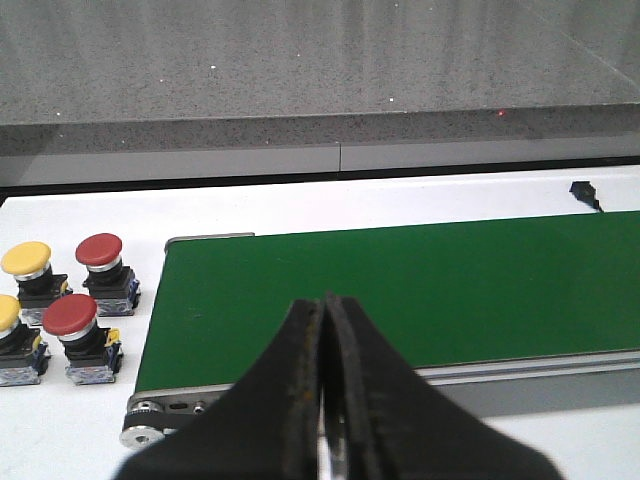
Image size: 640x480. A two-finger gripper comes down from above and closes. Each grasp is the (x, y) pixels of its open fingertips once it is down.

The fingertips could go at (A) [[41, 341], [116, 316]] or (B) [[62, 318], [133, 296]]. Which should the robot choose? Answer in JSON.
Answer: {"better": "A", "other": "slips"}

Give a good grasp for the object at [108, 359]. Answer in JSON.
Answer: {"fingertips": [[40, 358], [120, 320]]}

